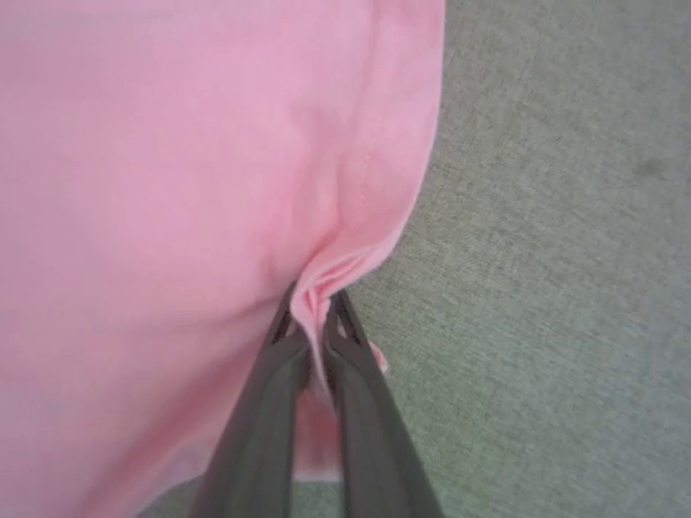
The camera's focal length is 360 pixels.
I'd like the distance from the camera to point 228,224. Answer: I'd estimate 10.6 centimeters.
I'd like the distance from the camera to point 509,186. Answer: I'd estimate 11.4 centimeters.
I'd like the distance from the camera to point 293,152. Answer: I'd estimate 10.9 centimeters.
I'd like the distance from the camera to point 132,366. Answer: I'd estimate 10.0 centimeters.
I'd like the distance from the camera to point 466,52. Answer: I'd estimate 11.7 centimeters.
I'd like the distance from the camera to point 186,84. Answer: I'd estimate 10.5 centimeters.
